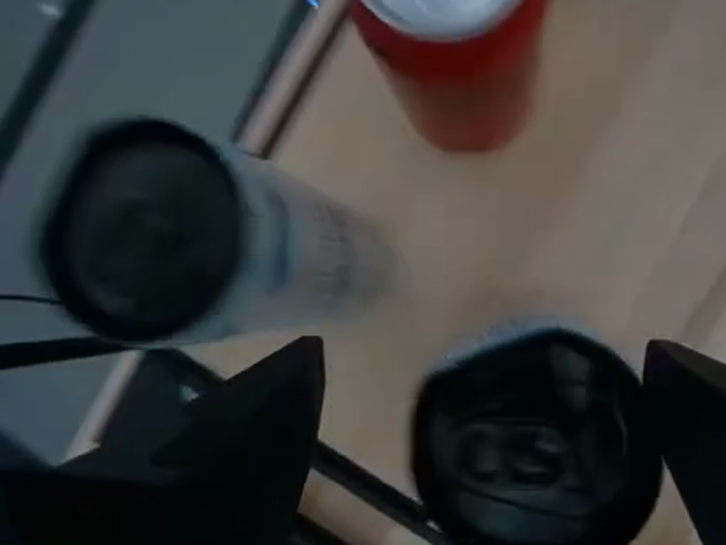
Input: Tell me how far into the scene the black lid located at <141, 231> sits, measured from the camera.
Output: Maybe 13.4 cm.
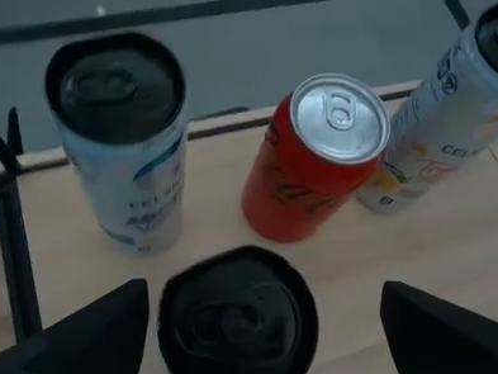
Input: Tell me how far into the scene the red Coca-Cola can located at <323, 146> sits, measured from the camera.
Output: Maybe 20.3 cm.
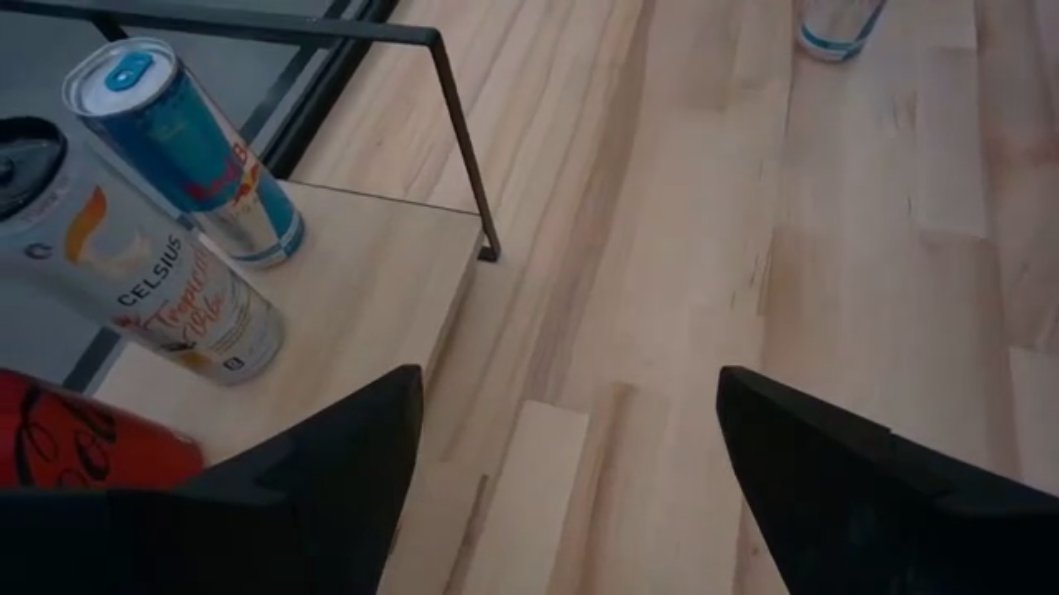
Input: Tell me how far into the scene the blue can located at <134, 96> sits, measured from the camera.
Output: Maybe 23.9 cm.
